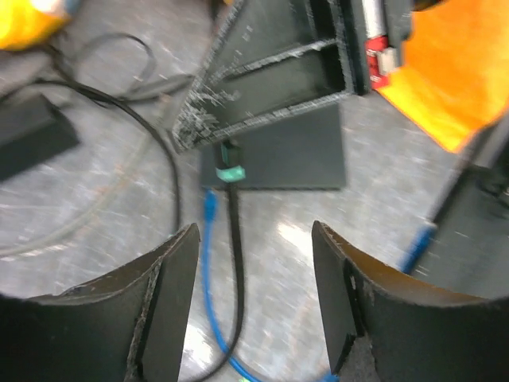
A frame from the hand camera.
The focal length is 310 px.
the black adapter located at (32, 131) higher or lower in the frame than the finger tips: higher
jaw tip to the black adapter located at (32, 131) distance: 260 mm
